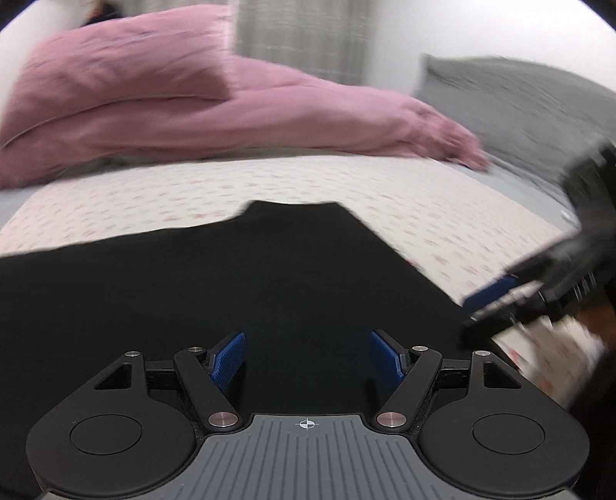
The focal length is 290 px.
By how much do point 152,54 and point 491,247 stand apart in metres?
0.759

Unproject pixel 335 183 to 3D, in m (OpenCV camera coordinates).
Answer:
(0.050, -0.154, 0.519)

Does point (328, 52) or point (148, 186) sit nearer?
point (148, 186)

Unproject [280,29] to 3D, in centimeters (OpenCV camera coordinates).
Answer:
(-23.9, -199.6, 179.7)

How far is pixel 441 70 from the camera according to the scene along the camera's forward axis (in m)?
1.426

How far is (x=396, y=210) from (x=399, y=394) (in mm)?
401

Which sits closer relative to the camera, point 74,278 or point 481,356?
point 481,356

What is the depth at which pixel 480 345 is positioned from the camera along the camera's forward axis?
0.194 meters

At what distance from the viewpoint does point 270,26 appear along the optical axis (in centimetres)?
176.2

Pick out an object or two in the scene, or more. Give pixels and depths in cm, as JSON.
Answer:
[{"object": "white floral sheet", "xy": [442, 215], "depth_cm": 45.1}, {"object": "pink duvet", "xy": [173, 100], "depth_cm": 51.4}, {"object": "grey pillow", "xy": [519, 103], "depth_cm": 98.0}]

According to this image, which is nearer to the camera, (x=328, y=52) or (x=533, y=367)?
(x=533, y=367)

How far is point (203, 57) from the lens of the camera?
0.487 m

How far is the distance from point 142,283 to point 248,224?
0.451ft

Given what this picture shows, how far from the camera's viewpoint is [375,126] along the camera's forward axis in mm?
770

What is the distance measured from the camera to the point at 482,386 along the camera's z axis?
0.066 meters

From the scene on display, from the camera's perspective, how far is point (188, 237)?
285mm

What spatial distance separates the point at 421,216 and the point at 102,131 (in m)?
0.662

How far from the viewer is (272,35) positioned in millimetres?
1818
